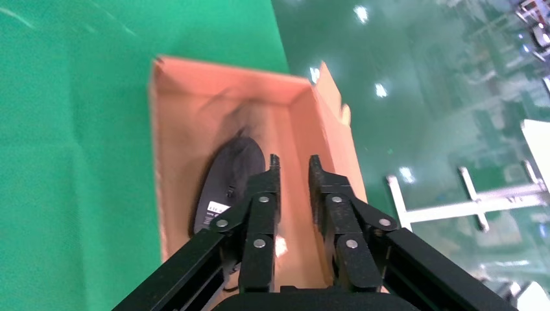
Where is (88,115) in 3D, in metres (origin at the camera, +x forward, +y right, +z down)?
(0.255, -0.171, -0.040)

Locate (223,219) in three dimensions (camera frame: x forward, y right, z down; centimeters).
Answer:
(10.3, -1.9, 2.2)

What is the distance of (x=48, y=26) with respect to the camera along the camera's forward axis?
258mm

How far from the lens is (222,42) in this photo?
0.362 m

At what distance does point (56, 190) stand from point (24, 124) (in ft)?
0.197

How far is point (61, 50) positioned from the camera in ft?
0.848

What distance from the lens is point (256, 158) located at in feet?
1.052

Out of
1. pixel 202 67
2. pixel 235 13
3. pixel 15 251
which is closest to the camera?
pixel 15 251

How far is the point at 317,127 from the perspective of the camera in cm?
34.9

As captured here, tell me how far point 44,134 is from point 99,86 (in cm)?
6.4

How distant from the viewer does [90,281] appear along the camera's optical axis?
221 millimetres

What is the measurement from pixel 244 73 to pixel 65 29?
0.174 m

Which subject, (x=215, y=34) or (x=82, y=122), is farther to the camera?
(x=215, y=34)

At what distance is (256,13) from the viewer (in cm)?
41.4

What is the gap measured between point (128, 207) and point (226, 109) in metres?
0.149

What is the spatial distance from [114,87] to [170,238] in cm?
15.6

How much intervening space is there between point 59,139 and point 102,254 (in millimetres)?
104

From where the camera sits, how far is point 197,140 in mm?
302

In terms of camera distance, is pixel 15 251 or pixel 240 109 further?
pixel 240 109

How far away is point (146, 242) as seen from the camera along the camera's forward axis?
250mm

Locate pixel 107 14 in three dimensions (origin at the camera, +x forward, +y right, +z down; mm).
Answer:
(292, -177, -150)

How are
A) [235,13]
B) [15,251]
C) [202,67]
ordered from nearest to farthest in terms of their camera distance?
1. [15,251]
2. [202,67]
3. [235,13]

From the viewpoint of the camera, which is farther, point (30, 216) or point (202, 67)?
point (202, 67)
